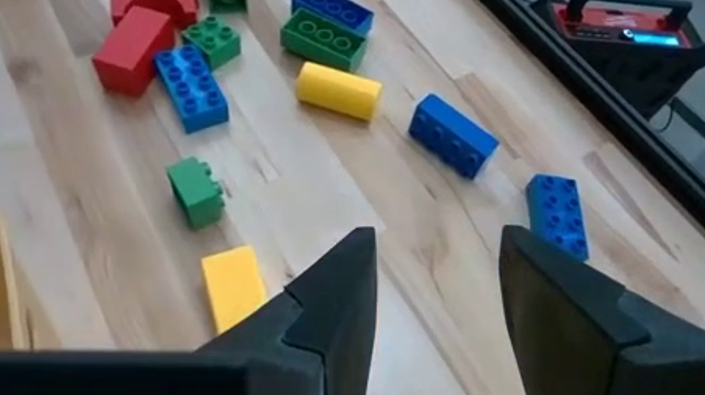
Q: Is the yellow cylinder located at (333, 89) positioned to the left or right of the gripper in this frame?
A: Left
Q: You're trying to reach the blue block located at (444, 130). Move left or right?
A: Right
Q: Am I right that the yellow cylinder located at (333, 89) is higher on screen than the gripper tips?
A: Yes
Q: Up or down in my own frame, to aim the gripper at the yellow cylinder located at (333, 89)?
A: Down
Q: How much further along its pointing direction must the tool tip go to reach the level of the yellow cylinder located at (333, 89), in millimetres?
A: 279 mm
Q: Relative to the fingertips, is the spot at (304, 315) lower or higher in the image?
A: Lower
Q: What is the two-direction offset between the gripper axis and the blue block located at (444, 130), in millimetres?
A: 31 mm to the right; 52 mm down
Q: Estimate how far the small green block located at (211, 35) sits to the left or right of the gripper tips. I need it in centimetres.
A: 14.7 cm to the left
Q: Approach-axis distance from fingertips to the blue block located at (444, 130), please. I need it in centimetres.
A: 26.0 cm
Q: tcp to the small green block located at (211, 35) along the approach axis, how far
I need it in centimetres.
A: 30.7 cm
